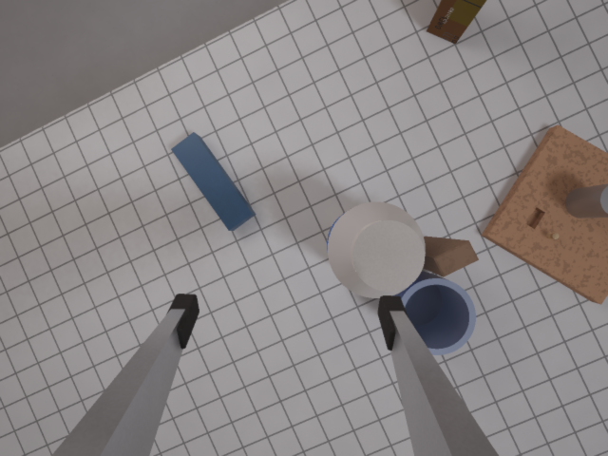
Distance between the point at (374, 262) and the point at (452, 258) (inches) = 2 inches
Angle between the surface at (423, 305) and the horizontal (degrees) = 0 degrees
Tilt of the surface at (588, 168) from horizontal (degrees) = 0 degrees
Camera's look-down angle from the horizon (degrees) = 86 degrees
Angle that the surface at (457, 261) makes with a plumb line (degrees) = 89 degrees
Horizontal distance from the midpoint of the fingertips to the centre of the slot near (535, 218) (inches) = 6 inches
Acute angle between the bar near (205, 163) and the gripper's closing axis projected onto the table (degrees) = 54 degrees
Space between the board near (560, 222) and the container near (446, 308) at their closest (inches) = 2 inches
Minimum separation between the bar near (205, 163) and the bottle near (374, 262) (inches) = 2 inches
